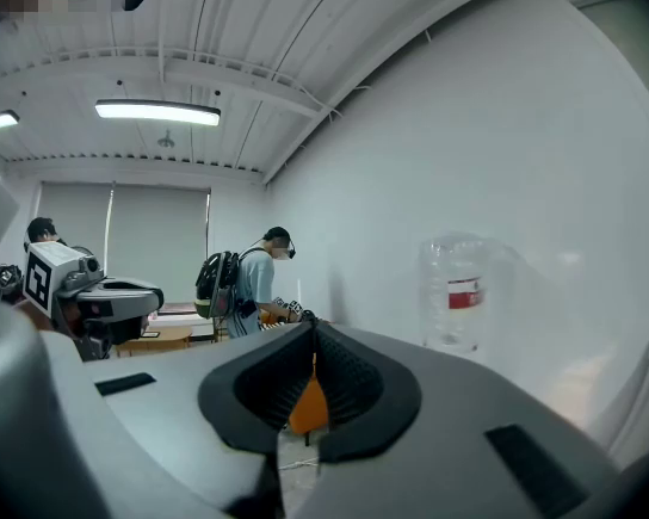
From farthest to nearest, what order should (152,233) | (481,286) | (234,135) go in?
(152,233), (234,135), (481,286)

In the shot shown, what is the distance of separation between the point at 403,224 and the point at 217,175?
2.836 m

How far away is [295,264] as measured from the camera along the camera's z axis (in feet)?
7.346

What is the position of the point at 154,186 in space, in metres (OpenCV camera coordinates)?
(-2.676, -1.073, 2.016)

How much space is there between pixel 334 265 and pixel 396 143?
42.25 inches

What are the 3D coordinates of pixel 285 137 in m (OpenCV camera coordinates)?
(-0.489, -1.539, 1.948)

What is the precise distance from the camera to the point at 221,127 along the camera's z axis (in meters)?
1.562

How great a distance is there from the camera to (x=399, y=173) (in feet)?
3.311

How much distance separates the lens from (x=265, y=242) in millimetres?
1299

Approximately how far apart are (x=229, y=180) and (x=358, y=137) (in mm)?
2346

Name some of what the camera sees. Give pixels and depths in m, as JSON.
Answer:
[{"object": "bottle", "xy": [459, 294], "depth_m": 0.518}]

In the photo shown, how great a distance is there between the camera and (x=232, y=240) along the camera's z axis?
2.650 m

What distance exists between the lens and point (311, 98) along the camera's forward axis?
121.7cm

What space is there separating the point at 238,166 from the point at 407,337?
10.379 ft

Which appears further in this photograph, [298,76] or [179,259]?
[179,259]

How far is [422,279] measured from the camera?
0.621m

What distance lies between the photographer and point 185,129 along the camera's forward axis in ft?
4.728

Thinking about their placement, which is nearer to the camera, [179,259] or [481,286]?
[481,286]
